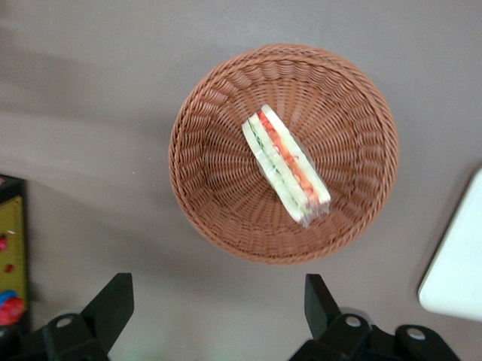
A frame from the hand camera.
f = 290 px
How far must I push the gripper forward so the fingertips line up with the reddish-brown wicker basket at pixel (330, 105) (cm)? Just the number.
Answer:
24.7
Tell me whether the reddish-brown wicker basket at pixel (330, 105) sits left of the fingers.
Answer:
No
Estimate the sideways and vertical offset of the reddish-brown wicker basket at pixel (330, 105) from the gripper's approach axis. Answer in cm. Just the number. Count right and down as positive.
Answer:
(13.0, -11.8)
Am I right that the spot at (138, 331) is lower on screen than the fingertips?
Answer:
Yes
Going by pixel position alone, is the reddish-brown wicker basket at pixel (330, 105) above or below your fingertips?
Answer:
Above
